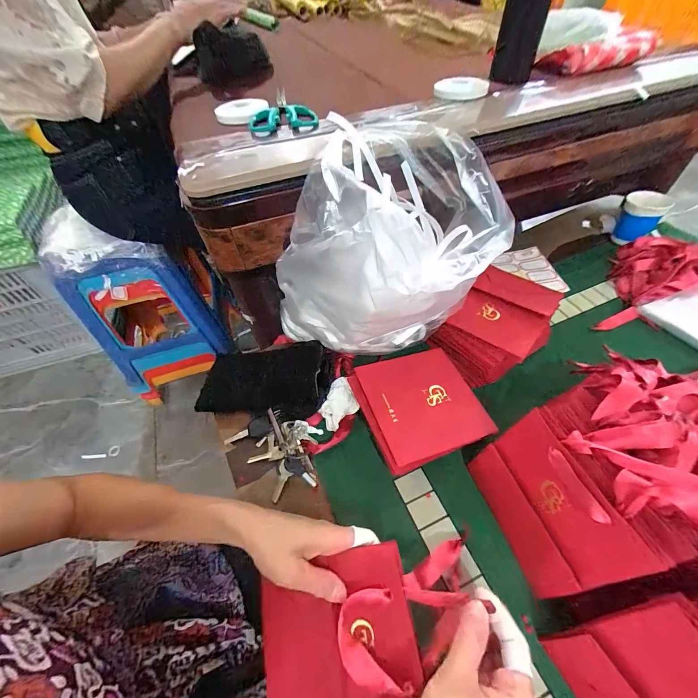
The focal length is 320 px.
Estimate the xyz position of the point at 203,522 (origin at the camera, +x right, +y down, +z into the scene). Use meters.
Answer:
(-0.144, 0.172, 0.313)

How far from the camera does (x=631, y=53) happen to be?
0.499 metres

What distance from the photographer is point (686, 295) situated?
1.684 ft

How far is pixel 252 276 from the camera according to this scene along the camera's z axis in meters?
0.953

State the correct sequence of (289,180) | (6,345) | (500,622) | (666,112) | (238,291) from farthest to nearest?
(6,345), (238,291), (666,112), (289,180), (500,622)

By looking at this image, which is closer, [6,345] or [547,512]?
[547,512]

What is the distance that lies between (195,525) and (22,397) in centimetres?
123.8

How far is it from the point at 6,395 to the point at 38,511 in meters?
1.193

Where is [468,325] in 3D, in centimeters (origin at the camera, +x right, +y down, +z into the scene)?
(17.1, -3.4, 45.2)

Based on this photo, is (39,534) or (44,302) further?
(44,302)

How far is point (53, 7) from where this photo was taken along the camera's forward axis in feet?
1.566

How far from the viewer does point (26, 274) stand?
3.120 ft

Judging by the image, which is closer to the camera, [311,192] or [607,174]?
[311,192]

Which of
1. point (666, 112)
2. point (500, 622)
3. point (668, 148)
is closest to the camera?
point (500, 622)

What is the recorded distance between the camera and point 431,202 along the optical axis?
469mm

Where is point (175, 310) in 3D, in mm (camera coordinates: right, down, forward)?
(-647, -142, 1177)

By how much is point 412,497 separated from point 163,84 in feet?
2.893

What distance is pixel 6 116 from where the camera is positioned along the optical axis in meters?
0.562

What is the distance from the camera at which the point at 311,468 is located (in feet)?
1.376

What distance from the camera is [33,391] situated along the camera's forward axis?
111.1cm

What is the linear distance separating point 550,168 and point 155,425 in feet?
3.959

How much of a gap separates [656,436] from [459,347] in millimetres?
232

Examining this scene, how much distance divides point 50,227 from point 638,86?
3.945ft
